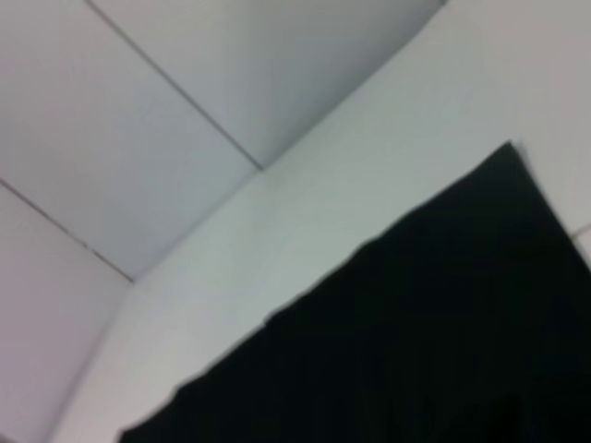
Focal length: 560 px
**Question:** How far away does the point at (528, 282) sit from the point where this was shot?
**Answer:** 32.8 cm.

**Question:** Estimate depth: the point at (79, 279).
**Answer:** 110.1 cm.

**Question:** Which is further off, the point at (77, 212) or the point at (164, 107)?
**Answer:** The point at (77, 212).

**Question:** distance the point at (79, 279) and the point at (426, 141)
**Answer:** 79.6 cm.

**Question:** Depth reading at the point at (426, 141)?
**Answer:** 56.9 cm.

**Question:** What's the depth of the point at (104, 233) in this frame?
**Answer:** 112.5 cm.

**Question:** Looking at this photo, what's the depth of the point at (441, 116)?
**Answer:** 58.0 cm.

